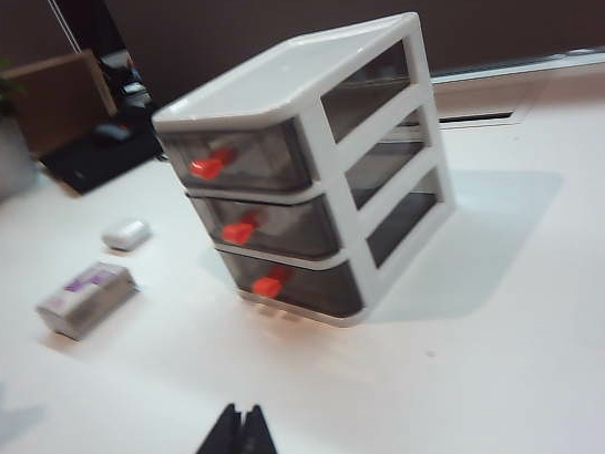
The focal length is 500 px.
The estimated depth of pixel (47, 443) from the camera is 349 millimeters.
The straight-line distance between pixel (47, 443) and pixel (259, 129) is 266 millimeters.
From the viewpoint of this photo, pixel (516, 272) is 343 millimeters away.
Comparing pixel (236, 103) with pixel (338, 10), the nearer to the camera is pixel (236, 103).
